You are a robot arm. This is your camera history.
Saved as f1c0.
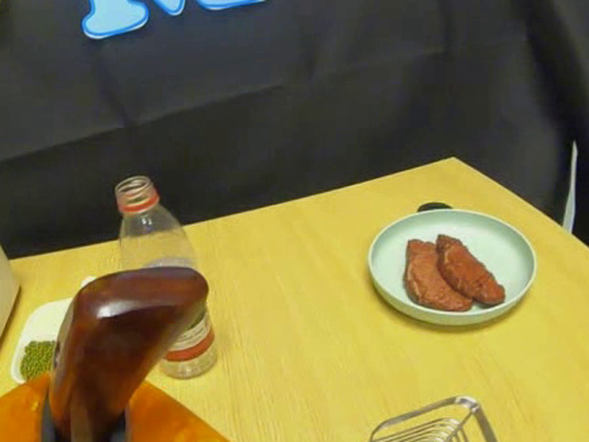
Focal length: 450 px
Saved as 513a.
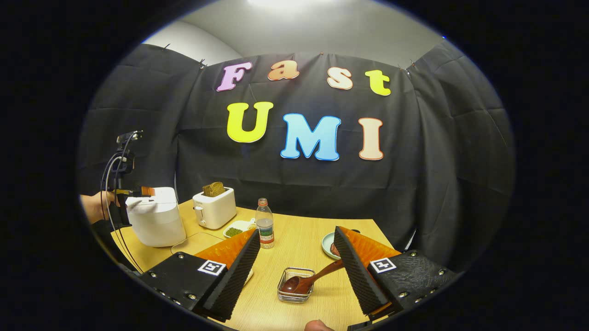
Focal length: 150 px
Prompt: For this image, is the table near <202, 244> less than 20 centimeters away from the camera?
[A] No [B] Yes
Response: A

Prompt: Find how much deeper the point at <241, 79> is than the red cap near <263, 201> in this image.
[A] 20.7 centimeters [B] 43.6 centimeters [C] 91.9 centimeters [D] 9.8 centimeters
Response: B

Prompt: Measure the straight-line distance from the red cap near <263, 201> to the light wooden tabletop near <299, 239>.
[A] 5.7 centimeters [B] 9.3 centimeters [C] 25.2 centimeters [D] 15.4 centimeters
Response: C

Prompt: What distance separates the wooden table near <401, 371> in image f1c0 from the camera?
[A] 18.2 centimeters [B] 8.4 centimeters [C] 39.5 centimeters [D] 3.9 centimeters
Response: C

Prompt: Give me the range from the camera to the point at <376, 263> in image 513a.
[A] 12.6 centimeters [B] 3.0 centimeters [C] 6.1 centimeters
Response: C

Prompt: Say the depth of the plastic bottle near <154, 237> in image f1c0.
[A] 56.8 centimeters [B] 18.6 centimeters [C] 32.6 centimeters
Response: C

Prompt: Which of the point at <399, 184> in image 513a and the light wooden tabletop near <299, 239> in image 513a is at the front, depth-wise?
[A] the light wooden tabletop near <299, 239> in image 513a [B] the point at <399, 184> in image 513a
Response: A

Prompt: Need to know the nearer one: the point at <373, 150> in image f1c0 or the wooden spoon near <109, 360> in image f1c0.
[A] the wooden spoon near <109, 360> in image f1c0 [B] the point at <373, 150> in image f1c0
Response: A

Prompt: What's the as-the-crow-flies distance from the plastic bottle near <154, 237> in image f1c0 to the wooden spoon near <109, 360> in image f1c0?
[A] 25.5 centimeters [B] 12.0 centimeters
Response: A

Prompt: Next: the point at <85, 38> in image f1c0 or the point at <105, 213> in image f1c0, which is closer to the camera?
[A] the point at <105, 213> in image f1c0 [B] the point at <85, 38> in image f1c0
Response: B

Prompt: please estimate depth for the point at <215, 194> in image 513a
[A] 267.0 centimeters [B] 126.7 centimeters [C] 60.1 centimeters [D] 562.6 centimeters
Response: C

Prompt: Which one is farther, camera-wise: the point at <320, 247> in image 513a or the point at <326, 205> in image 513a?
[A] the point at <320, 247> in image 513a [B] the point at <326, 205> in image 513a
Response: B

